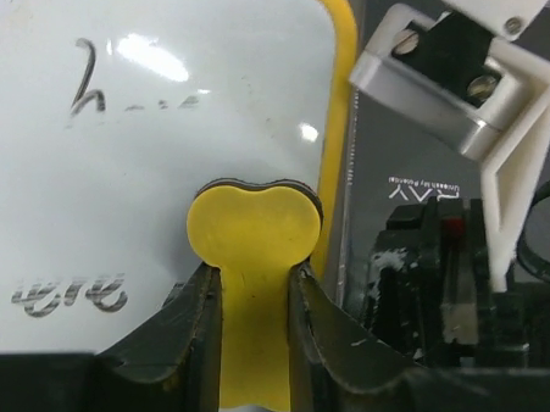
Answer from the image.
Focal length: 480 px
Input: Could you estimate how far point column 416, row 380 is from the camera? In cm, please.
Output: Roughly 3.9 centimetres.
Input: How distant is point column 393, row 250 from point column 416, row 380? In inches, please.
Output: Around 3.4 inches.
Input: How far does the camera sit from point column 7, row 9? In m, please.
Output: Estimated at 0.124 metres.
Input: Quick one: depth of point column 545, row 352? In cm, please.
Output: It's 11.8 centimetres away.
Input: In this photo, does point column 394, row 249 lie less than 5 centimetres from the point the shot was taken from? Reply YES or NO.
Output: NO
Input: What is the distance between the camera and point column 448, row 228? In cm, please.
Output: It's roughly 13.6 centimetres from the lens.
